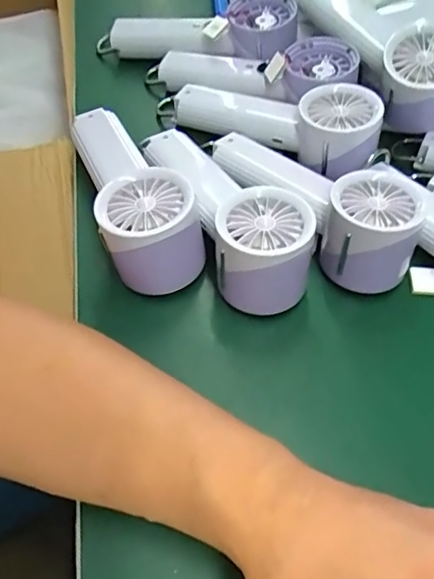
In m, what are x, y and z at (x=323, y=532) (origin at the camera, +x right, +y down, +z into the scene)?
(0.043, 0.097, 0.213)

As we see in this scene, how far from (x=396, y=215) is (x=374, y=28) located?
217mm

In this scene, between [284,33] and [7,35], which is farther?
[7,35]

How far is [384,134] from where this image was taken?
1.479ft

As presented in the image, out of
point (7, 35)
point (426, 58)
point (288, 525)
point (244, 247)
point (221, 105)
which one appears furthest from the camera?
point (7, 35)

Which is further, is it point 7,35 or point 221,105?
point 7,35

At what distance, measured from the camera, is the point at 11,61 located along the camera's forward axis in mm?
738

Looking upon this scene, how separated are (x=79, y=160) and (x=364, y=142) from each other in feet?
0.769

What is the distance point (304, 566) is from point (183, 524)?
0.062 m

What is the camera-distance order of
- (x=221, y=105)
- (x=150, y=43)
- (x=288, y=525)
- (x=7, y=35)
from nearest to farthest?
1. (x=288, y=525)
2. (x=221, y=105)
3. (x=150, y=43)
4. (x=7, y=35)

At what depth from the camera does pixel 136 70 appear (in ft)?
1.656

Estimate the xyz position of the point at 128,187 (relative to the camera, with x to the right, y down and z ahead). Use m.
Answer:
(-0.058, -0.067, 0.345)

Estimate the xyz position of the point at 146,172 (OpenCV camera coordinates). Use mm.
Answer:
(-46, -77, 345)

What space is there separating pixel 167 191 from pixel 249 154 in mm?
97

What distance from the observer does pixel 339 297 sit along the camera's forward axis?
370 millimetres

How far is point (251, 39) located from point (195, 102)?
81mm

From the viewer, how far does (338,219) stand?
1.110ft

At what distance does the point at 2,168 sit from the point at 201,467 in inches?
13.56

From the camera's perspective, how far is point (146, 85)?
19.33 inches

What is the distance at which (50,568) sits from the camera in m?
0.446

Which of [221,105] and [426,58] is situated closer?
[426,58]

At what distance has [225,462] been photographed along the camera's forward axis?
23.6 centimetres

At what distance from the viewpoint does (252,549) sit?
0.219m
